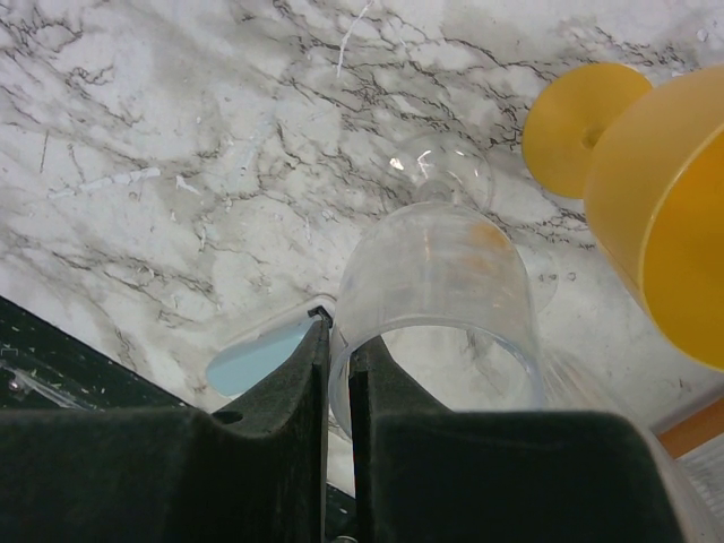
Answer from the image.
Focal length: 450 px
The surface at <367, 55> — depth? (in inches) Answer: 9.8
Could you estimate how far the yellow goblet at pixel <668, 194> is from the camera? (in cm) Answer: 10.4
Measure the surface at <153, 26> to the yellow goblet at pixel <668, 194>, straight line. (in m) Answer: 0.276
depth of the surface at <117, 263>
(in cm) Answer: 32.7
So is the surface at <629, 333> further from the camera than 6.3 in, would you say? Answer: yes
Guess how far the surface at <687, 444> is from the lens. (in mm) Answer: 305
